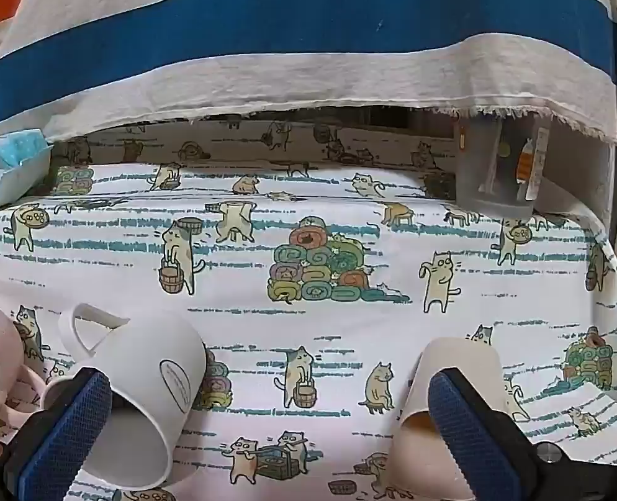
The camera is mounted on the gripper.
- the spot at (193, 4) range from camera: 24.6 cm.
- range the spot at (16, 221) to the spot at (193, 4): 22.3 cm.
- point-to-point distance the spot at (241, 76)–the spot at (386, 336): 23.1 cm.
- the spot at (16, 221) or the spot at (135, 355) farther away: The spot at (16, 221).
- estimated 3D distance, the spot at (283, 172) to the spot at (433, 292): 17.3 cm.
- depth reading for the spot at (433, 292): 29.2 cm.
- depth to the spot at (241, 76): 26.4 cm.
